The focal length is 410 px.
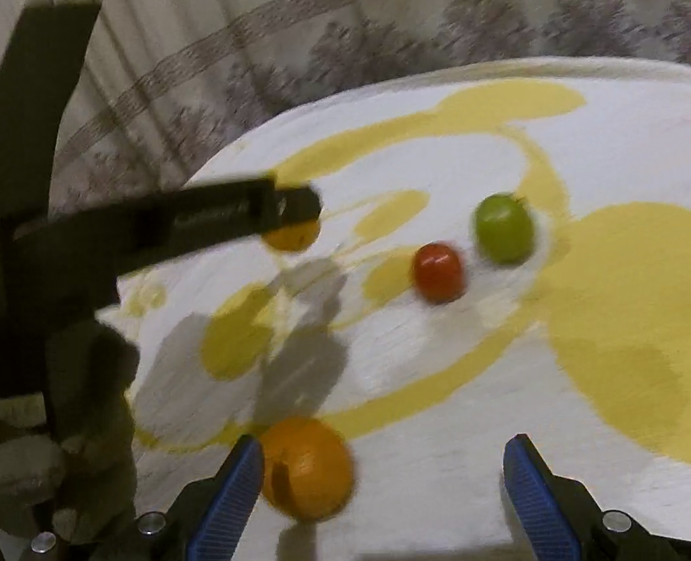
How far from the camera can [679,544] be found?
0.166ft

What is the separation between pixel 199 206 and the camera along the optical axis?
0.10 metres

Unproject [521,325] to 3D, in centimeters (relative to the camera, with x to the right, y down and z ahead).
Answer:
(7.8, 1.9, 16.8)

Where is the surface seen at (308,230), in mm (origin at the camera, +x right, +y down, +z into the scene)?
(-18, -25, 200)

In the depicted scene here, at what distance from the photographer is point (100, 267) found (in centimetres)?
8.4

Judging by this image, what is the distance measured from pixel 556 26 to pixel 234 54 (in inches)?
18.73

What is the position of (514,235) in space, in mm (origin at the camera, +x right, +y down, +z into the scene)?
(82, -23, 185)

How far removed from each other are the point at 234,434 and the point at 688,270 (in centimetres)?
24.2

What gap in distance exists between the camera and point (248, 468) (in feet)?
0.33

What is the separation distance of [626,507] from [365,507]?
97 millimetres

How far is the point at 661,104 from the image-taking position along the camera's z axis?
25.4 cm

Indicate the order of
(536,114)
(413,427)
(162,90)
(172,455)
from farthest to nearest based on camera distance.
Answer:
1. (162,90)
2. (536,114)
3. (172,455)
4. (413,427)

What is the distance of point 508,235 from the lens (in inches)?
7.33

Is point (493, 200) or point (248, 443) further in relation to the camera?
point (493, 200)

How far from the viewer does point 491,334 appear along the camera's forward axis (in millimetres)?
172

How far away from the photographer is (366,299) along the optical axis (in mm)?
220

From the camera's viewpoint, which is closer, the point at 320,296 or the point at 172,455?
the point at 172,455

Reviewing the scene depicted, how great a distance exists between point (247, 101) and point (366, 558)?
0.69 metres

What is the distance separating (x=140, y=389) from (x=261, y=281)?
11.1 cm

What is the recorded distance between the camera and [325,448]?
0.441 ft

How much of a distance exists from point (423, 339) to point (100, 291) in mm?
140

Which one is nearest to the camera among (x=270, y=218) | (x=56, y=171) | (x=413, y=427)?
(x=270, y=218)
